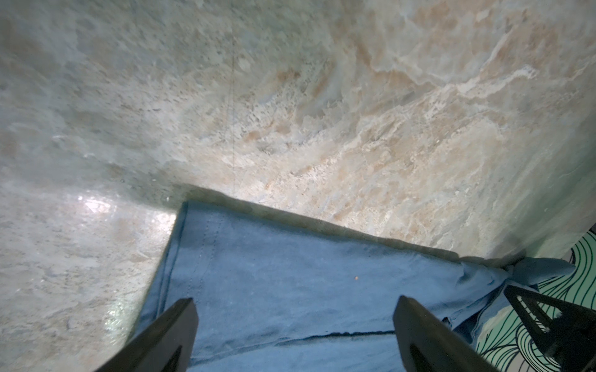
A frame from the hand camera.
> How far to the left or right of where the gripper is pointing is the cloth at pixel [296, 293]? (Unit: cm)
Right: 0.2 centimeters
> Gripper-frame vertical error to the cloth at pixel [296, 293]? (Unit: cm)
Down: 6.6 centimeters
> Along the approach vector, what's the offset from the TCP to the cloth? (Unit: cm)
Around 5.7 centimeters
